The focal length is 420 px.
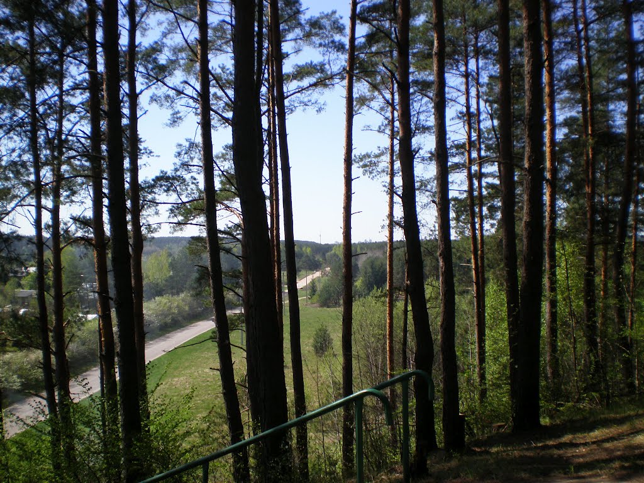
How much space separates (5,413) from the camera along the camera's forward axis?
7.85 metres

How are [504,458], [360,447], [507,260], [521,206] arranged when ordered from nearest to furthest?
[360,447], [504,458], [507,260], [521,206]

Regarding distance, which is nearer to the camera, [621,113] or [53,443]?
[53,443]

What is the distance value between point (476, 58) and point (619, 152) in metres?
5.38

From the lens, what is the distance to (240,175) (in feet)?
15.7

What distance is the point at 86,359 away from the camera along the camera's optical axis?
26.4m

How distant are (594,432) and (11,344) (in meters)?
12.1

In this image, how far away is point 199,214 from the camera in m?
11.2

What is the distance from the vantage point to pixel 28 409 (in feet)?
64.8

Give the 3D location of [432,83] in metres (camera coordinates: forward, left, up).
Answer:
(10.73, -2.79, 3.98)

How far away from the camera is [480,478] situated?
4.28 meters

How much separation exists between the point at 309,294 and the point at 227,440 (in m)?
40.8

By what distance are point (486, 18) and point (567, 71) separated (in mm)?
2911

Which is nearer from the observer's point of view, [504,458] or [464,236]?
[504,458]

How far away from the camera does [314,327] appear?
37656 mm

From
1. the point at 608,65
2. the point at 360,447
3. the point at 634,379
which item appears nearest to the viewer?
the point at 360,447

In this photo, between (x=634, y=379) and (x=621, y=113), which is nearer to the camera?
(x=634, y=379)

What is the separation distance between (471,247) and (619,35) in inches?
261

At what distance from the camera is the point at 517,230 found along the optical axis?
19.3 meters

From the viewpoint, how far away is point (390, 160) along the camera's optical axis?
11898mm

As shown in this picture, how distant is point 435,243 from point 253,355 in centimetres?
1568

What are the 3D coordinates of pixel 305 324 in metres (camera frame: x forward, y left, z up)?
(41.56, 1.57, -8.16)

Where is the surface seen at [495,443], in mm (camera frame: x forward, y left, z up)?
(6047, -2469, -2881)
